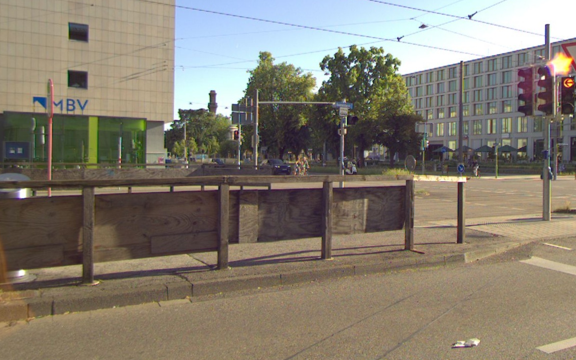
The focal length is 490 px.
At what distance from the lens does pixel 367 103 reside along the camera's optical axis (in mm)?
61547

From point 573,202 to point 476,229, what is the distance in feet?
26.5

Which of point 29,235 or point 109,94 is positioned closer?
point 29,235

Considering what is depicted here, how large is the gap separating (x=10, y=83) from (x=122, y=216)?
114 ft

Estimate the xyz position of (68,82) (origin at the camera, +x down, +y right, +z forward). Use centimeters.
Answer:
(-680, -1582, 3650)

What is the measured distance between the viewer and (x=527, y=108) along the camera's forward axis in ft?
35.8

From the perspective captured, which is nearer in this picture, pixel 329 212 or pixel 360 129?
pixel 329 212

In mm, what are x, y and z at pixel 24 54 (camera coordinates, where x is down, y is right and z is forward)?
(-8378, -18174, 35119)

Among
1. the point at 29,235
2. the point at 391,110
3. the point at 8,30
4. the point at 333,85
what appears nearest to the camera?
the point at 29,235

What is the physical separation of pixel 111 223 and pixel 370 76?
208ft

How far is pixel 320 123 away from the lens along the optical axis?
72.1 metres

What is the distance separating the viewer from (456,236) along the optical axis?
808 cm

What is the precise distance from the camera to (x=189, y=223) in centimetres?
577

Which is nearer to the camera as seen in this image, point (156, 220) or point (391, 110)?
point (156, 220)

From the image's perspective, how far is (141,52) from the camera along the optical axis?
38474 mm

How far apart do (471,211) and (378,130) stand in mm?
49300

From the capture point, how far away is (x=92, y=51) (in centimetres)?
3697

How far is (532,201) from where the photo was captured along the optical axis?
50.8ft

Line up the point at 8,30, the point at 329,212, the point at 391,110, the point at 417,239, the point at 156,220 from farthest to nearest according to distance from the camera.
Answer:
the point at 391,110
the point at 8,30
the point at 417,239
the point at 329,212
the point at 156,220

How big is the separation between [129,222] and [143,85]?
3529 centimetres

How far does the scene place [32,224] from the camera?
507 centimetres

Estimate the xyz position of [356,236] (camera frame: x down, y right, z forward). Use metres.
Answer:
(0.90, 1.14, 8.17)

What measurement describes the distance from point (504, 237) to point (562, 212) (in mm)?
4418
